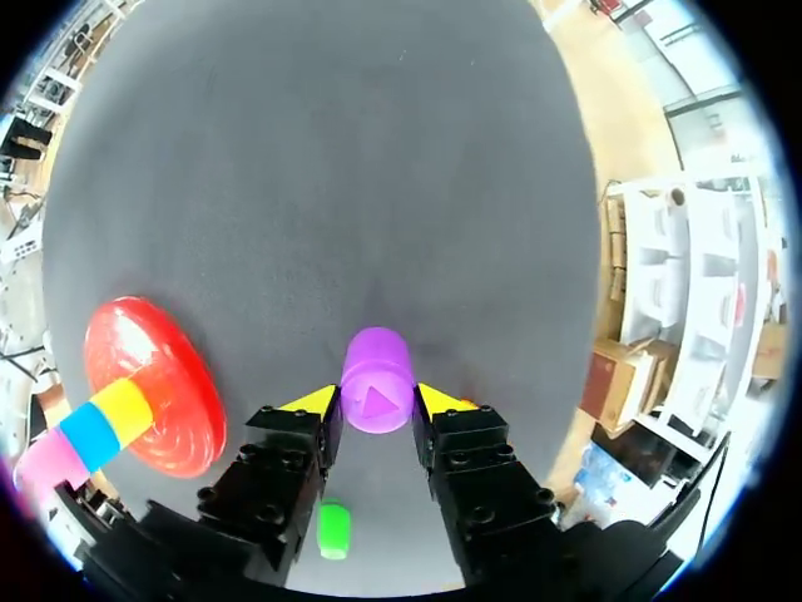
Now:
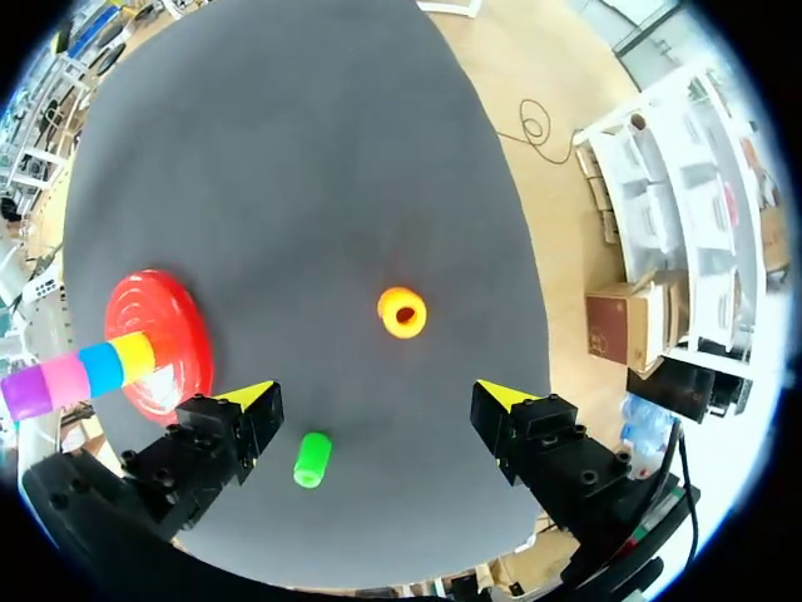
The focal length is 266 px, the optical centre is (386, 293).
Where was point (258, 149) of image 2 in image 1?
[320, 166]
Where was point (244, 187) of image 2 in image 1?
[291, 222]
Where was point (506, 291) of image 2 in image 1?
[555, 406]
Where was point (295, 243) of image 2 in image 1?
[356, 330]
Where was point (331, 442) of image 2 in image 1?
[349, 513]
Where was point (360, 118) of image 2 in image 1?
[475, 168]
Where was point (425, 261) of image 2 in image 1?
[499, 375]
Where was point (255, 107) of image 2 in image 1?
[324, 92]
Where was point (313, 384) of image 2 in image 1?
[344, 471]
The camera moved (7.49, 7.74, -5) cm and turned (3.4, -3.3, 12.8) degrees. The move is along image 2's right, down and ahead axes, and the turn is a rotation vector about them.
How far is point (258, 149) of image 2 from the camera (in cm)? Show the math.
Same point in image 1: (320, 166)
Lens distortion: too large to triangulate
Estimated depth ≈ 20.7 cm
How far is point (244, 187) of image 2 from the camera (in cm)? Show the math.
Same point in image 1: (291, 222)
Lens distortion: too large to triangulate
Estimated depth ≈ 20.9 cm
